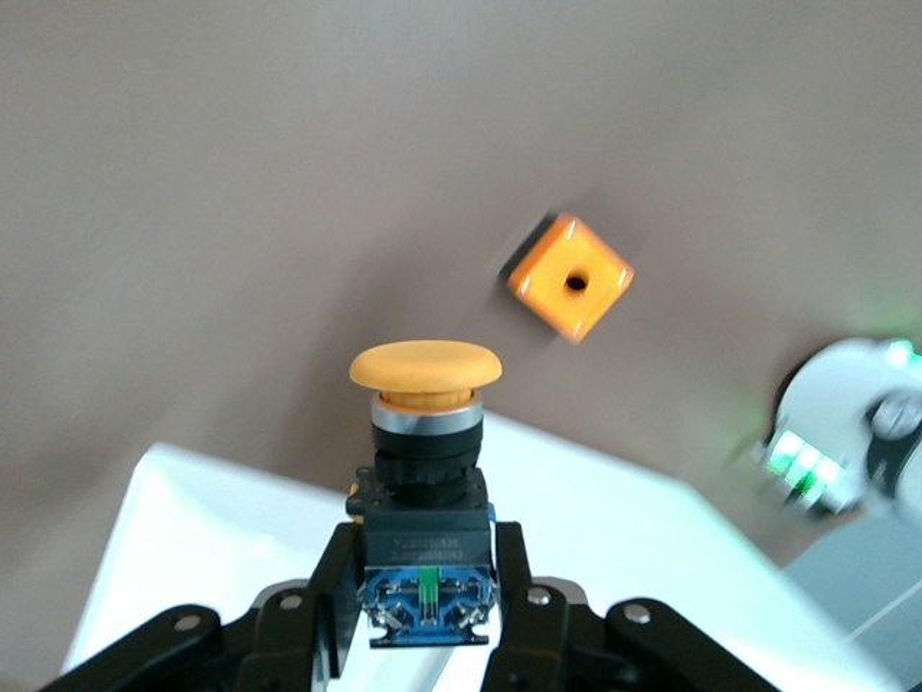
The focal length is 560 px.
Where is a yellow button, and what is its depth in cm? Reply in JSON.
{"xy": [571, 277], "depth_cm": 47.9}
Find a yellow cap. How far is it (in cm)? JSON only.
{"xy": [418, 375], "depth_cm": 14.1}
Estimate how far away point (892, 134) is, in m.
0.545
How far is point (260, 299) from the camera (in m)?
0.492
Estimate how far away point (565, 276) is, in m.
0.471
